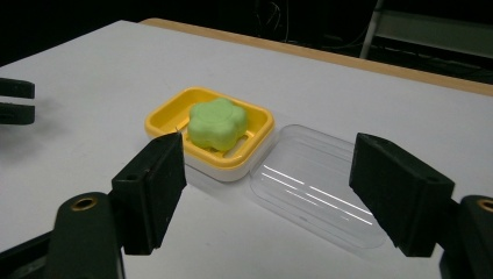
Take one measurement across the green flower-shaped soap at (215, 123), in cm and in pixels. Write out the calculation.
Actual span ≈ 6.1 cm
Opposite edges: (189, 119), (247, 128)
Apparent span = sqrt((247 - 189)^2 + (128 - 119)^2) = 59 px
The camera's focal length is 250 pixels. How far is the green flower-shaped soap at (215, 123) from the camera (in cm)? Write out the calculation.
Distance from the camera = focal length * actual span / apparent span = 250 * 6.1 / 59 = 25.8 cm
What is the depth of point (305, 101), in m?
0.351
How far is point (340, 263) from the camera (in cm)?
19.7
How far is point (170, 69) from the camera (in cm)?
43.4
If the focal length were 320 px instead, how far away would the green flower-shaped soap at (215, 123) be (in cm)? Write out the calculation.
Distance from the camera = focal length * actual span / apparent span = 320 * 6.1 / 59 = 33.1 cm
